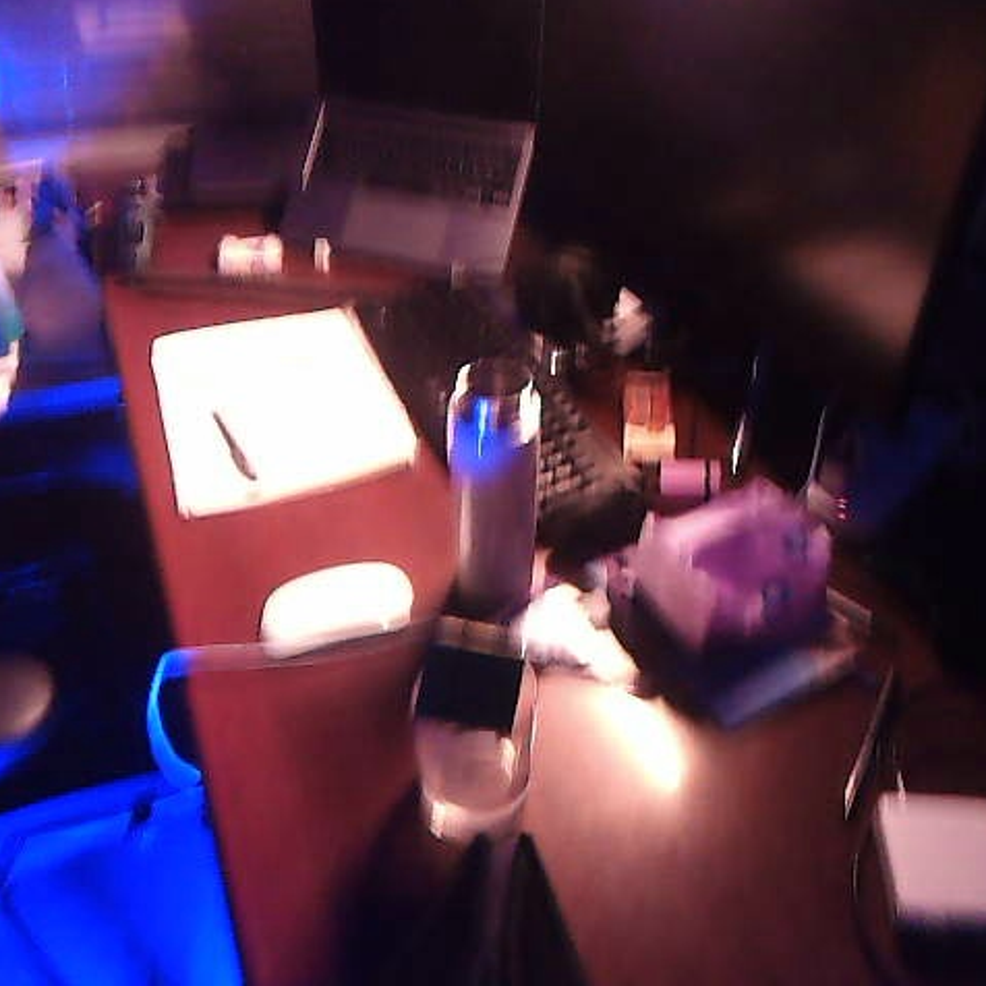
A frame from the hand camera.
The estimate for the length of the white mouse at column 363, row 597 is 0.118 metres.
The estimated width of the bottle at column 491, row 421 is 0.061 metres.
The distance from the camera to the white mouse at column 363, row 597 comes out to 0.759 metres.
